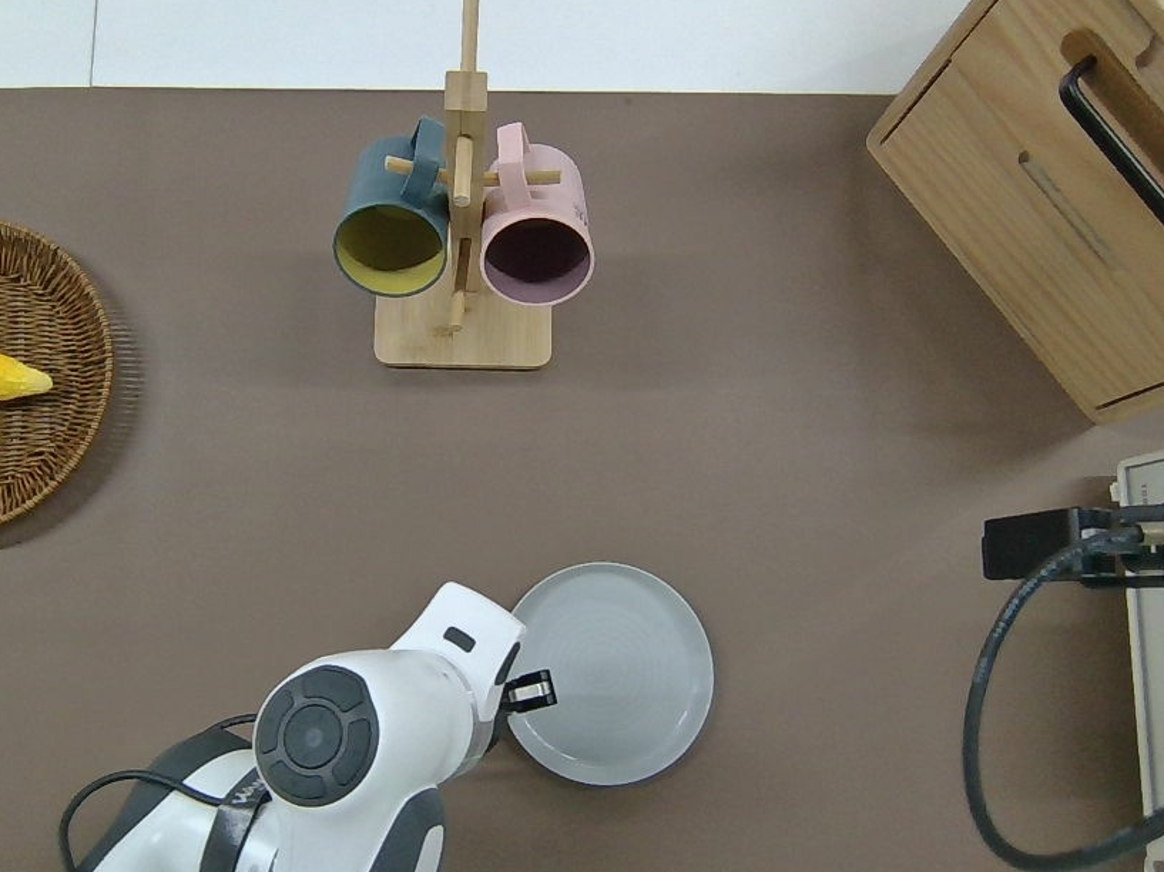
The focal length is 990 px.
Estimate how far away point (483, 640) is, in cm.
64.4
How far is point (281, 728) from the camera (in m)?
0.513
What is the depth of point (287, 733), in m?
0.512
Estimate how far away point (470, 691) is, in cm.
62.7
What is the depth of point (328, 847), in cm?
51.1
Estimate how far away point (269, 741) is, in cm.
51.3
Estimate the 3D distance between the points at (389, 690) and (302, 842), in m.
0.088
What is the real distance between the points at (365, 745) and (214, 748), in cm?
13.8
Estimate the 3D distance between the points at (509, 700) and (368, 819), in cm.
21.6
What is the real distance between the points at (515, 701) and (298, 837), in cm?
24.3
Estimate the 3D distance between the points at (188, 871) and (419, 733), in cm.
15.3
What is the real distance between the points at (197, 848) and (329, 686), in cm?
12.9
